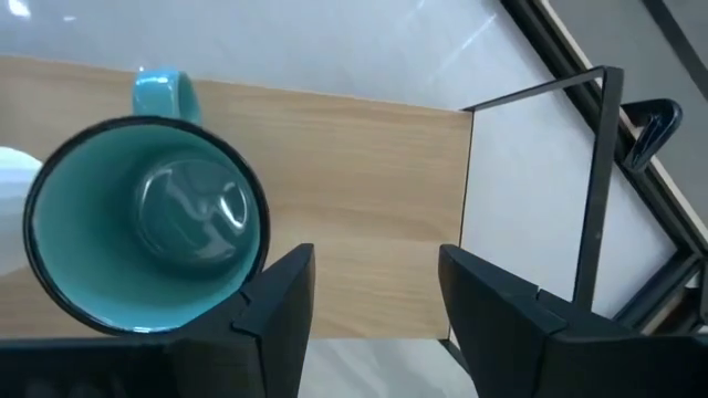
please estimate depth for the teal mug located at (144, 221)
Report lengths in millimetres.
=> 256 millimetres.
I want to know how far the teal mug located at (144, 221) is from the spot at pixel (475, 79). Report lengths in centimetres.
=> 30.7 centimetres.
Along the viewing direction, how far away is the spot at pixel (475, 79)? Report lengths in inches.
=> 13.4 inches.
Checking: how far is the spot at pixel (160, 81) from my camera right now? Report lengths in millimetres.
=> 189 millimetres.
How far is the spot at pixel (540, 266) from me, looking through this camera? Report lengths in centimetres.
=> 34.8 centimetres.
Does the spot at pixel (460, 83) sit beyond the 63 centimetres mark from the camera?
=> No.
